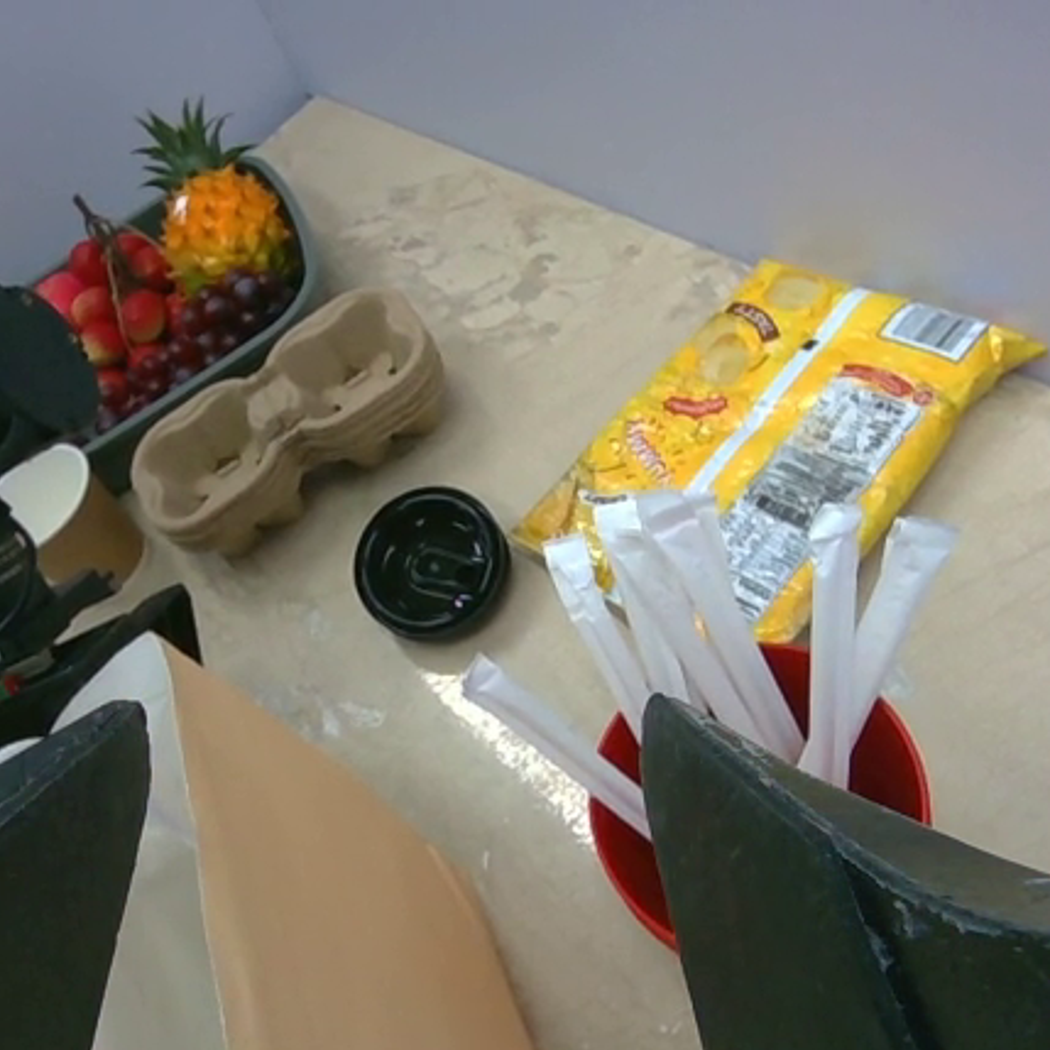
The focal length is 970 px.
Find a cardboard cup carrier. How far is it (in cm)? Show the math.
Position in the image: (285, 417)
Edge pixels: (149, 520), (430, 333)
Size in pixels = √((430 − 149)² + (520 − 333)²) = 338 px
True size ≈ 21.3 cm
Depth = focal length × true size ÷ size in pixels = 970 × 21.3 ÷ 338 = 61.1 cm
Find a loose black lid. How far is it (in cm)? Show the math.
Position in the image: (431, 559)
Edge pixels: (353, 565), (510, 565)
Size in pixels = 510 − 353 = 157 px
True size ≈ 9.3 cm
Depth = focal length × true size ÷ size in pixels = 970 × 9.3 ÷ 157 = 57.5 cm
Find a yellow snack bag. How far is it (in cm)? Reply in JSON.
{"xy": [799, 417], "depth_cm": 50.5}
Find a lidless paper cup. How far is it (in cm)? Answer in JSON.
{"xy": [64, 502], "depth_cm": 63.0}
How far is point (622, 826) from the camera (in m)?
0.335
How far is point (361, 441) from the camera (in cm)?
60.3
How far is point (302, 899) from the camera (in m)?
0.280
